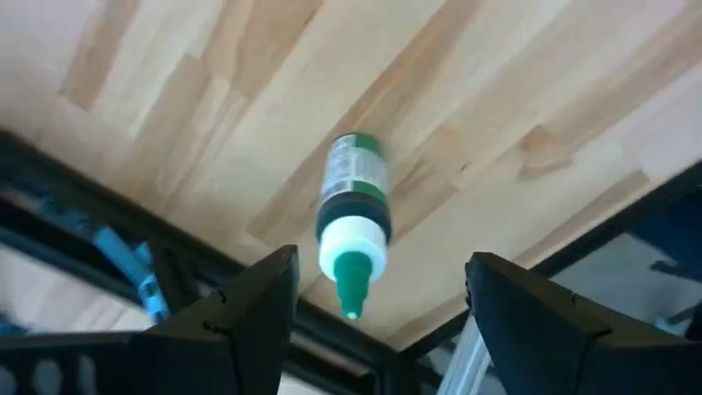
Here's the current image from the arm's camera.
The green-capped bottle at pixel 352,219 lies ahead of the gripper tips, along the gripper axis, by 4.7 centimetres.
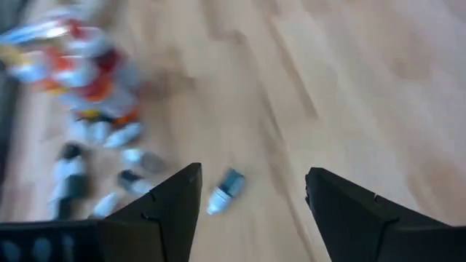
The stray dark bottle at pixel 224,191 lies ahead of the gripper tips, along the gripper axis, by 10.3 centimetres.
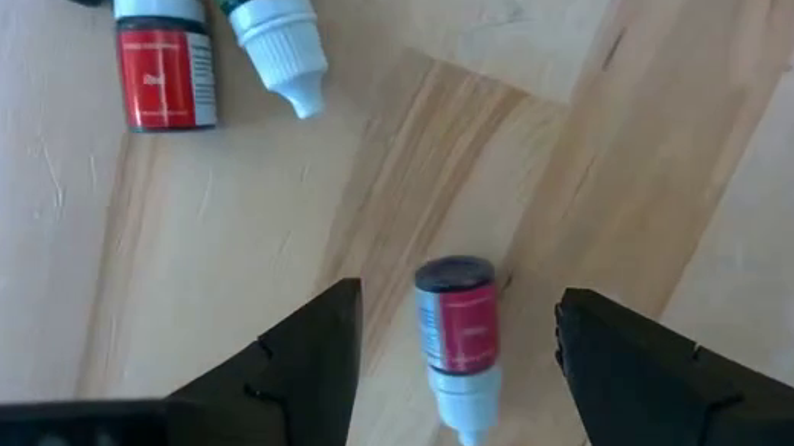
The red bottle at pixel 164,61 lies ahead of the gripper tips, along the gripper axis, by 1.1 centimetres.
